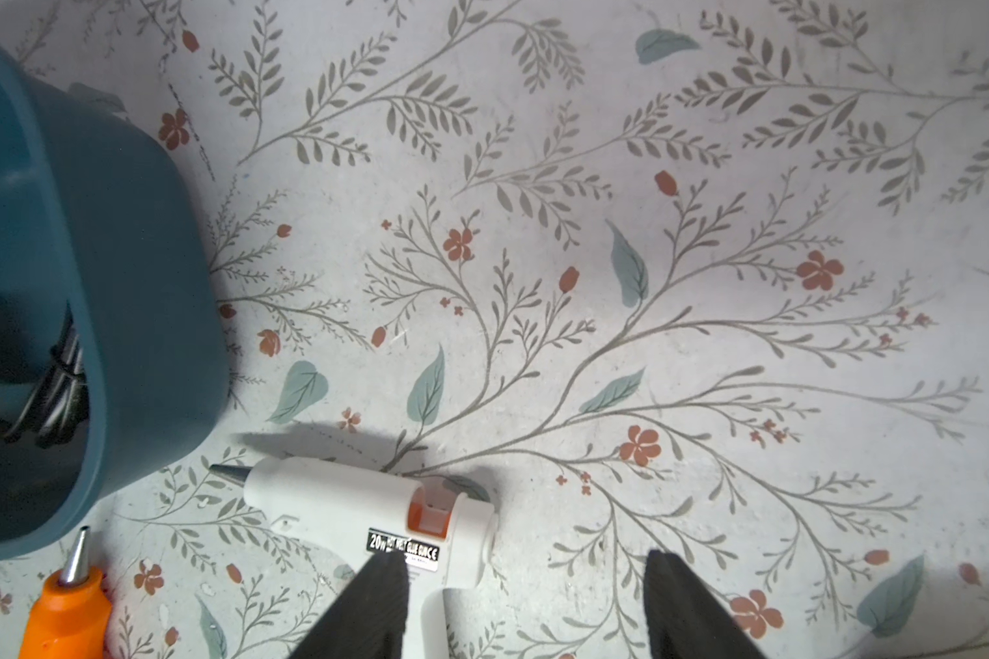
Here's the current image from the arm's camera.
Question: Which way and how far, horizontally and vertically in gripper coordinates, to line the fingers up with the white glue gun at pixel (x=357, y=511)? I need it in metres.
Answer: Move 0.067 meters to the left and 0.049 meters down.

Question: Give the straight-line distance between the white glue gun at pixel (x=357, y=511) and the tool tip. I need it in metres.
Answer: I'd put it at 0.103 meters.

